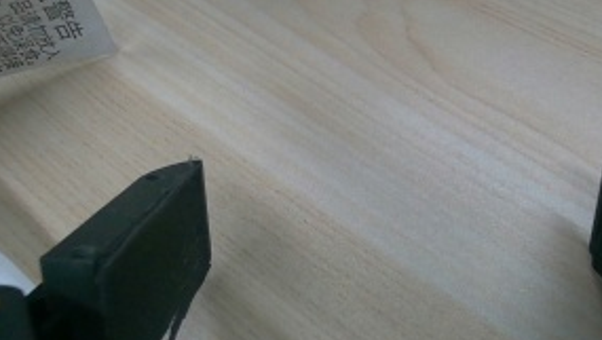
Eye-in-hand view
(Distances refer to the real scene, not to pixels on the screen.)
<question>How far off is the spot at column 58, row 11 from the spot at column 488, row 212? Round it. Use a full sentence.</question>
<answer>Between the spot at column 488, row 212 and the spot at column 58, row 11, the distance is 12 cm.</answer>
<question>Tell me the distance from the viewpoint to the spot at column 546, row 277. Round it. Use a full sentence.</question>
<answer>From the viewpoint of this photo, the spot at column 546, row 277 is 9 cm away.</answer>
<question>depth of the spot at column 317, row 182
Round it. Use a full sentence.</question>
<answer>The camera is separated from the spot at column 317, row 182 by 11 cm.</answer>
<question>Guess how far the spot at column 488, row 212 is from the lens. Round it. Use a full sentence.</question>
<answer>The estimated depth of the spot at column 488, row 212 from the camera is 10 cm.</answer>
